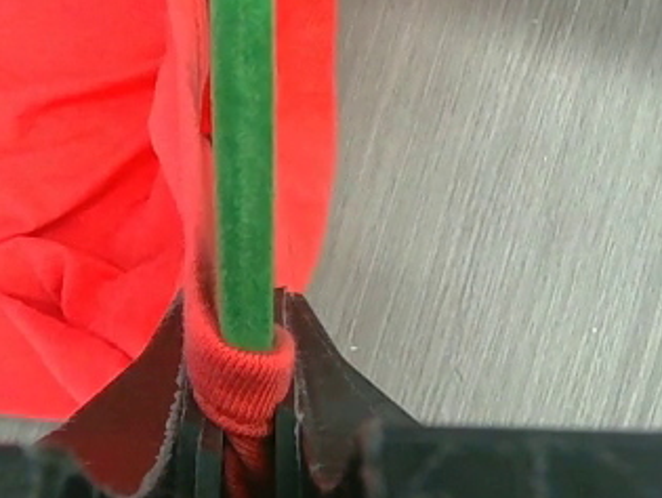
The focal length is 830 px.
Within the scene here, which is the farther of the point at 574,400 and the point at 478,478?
the point at 574,400

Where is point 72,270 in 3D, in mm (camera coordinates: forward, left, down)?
(449, 144, 12)

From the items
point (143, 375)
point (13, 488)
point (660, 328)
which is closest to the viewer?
point (13, 488)

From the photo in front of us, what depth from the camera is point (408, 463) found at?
1.42 inches

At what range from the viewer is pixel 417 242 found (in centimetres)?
45.4

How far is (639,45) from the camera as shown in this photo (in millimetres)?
451

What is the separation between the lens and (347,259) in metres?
0.46

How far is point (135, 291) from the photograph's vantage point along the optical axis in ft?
1.46

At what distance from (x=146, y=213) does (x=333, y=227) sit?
105mm

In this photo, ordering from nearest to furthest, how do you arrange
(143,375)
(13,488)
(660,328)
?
(13,488) < (143,375) < (660,328)

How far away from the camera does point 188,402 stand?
92 millimetres

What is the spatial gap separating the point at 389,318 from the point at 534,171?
4.36 inches

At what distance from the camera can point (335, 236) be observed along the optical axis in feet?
1.51

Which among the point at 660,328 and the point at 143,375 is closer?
the point at 143,375

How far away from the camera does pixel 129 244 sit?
457mm

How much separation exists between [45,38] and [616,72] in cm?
32.7

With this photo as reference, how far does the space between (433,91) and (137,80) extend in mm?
169

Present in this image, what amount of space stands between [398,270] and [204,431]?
37.0 centimetres

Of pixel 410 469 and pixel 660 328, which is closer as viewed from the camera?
pixel 410 469

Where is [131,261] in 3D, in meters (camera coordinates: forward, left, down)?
(0.456, 0.112, 0.007)

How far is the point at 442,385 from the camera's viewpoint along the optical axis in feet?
1.47

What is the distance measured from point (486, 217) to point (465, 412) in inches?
4.09

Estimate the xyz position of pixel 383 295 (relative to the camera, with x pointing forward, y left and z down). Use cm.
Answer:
(45.3, -2.8, 2.5)
